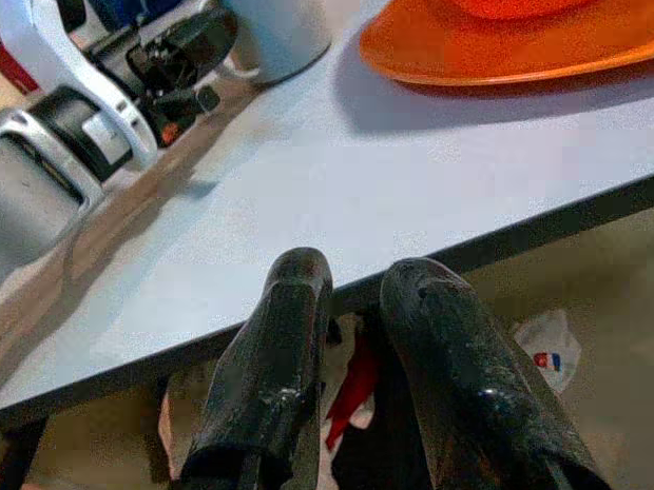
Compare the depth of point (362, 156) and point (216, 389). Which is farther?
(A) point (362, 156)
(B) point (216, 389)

A

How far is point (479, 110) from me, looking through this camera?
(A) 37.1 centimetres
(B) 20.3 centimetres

B

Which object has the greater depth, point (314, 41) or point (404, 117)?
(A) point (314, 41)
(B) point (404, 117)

A

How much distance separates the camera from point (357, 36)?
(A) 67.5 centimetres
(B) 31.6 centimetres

B

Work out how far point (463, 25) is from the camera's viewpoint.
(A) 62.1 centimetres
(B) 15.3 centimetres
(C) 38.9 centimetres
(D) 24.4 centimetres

D

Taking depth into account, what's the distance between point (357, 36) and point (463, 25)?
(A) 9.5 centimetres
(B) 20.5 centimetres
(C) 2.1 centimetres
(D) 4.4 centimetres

A

